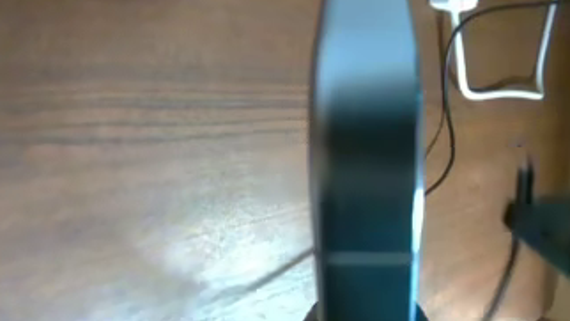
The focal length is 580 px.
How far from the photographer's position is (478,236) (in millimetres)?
714

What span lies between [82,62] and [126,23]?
0.114ft

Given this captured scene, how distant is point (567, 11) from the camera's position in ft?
2.567

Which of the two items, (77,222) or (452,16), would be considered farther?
(452,16)

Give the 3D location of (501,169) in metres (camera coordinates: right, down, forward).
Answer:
(0.285, 0.012, 0.725)

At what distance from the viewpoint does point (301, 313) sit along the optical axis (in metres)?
0.506

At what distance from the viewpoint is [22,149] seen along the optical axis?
327 millimetres

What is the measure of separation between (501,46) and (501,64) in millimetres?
22

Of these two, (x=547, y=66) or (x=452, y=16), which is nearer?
(x=452, y=16)

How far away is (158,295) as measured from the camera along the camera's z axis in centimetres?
40.3

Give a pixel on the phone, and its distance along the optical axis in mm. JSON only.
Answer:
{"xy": [369, 110], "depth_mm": 49}

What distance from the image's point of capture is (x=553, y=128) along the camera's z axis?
0.820 meters

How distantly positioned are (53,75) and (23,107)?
0.023 m

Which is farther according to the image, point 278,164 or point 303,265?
point 303,265

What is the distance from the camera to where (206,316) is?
0.435 metres

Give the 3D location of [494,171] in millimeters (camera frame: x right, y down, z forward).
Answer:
(270, 14, 713)

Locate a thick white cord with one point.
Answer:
(505, 94)

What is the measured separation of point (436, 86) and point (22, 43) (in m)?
0.396

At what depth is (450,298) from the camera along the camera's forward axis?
69.0 centimetres
